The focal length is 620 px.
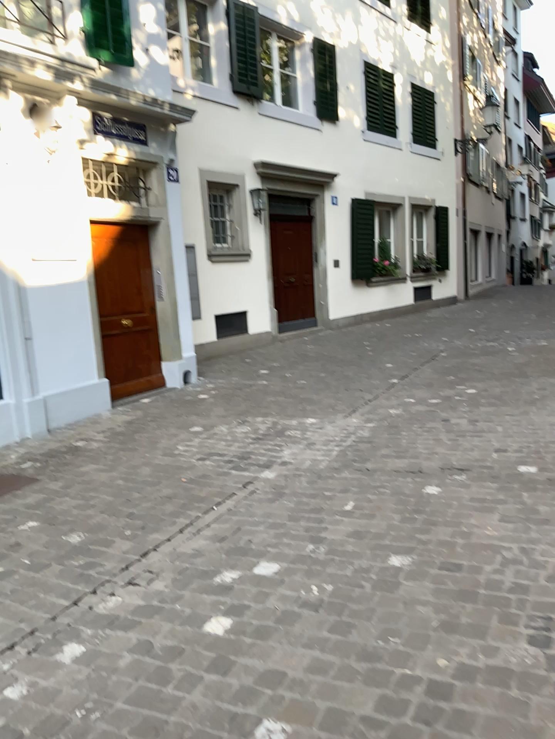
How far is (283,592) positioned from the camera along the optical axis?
96.8 inches

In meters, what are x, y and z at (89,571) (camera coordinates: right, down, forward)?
(-0.84, 0.95, 2.78)

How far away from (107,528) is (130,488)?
1.89ft

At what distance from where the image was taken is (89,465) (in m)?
4.27

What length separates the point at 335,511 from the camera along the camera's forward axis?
126 inches

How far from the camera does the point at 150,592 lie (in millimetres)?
2557

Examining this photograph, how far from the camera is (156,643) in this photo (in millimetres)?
2180

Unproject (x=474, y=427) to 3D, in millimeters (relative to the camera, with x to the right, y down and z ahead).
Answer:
(1435, 478, 4477)

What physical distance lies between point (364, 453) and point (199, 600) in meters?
1.94

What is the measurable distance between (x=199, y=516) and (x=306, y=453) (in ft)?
3.75

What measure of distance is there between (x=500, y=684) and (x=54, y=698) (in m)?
1.37

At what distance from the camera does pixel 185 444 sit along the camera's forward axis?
4613 mm

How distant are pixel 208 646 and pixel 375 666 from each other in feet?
1.91

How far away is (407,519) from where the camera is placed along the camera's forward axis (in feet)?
9.86

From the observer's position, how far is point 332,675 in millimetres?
1924

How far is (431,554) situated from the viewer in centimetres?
263

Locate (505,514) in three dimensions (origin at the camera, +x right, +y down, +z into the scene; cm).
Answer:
(110, 73, 294)
